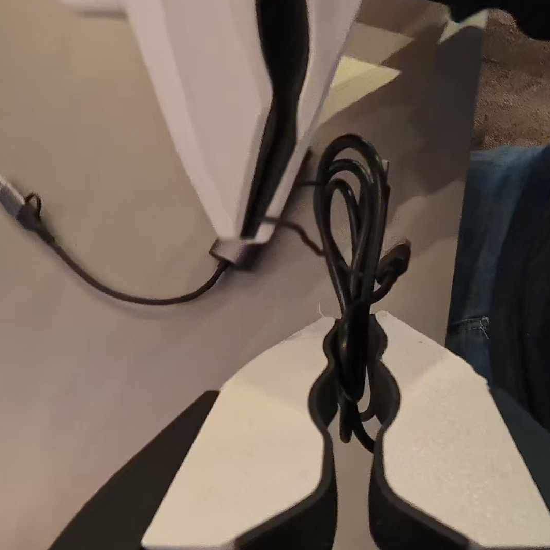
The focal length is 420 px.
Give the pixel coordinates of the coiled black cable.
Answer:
(355, 231)

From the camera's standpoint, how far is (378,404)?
95 mm

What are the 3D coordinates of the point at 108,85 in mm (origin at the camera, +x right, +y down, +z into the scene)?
(-118, -137, 388)

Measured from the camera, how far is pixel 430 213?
0.344 metres

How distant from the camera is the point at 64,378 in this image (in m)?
0.317

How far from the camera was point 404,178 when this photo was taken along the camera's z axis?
0.356 m

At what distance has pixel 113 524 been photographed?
0.066 m

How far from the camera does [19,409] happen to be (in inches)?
12.29

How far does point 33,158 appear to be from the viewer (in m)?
0.370

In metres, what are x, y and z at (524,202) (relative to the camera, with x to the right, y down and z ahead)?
(0.233, -0.065, 0.365)

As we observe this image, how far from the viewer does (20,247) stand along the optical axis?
1.144 ft
